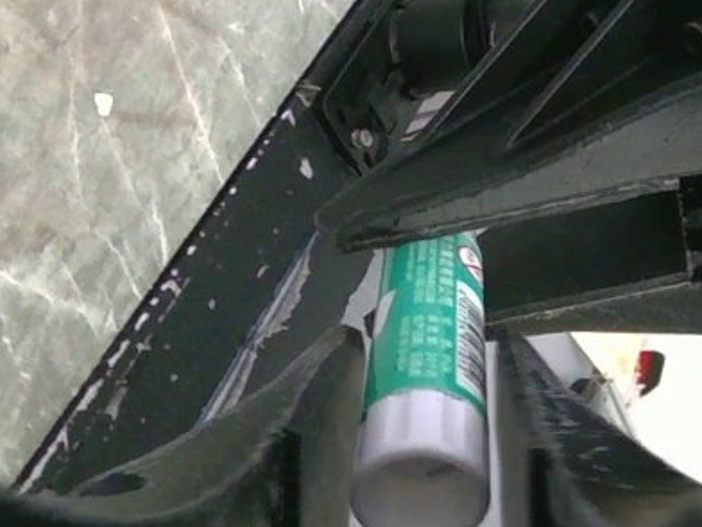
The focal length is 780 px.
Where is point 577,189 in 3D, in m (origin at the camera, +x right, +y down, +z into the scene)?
(0.040, -0.013, 0.131)

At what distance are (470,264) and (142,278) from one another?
259mm

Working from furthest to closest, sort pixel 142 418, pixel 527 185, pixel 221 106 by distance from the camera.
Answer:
pixel 221 106, pixel 142 418, pixel 527 185

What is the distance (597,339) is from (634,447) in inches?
29.81

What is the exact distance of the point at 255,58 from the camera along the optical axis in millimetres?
426

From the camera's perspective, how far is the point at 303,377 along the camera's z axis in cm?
11.4

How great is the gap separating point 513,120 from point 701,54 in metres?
0.037

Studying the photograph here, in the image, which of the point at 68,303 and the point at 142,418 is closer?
the point at 68,303

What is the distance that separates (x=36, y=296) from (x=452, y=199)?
243 millimetres

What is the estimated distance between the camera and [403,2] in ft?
1.651

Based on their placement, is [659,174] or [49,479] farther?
[49,479]

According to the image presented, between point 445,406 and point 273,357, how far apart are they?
33.5 cm

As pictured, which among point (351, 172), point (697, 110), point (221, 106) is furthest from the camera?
point (351, 172)

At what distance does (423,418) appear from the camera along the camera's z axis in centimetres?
10.3

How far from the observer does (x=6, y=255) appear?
325mm

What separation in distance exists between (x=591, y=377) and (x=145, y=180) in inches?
22.47

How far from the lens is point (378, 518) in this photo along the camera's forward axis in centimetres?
10.5

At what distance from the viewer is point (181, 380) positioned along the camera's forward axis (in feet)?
1.280

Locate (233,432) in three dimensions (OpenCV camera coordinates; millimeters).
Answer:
(-14, 20, 95)

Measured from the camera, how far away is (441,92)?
0.515 metres

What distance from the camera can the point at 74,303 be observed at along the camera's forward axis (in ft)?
1.140

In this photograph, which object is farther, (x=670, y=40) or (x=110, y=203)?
(x=110, y=203)

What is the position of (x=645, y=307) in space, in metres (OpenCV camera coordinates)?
(0.057, 0.009, 0.144)
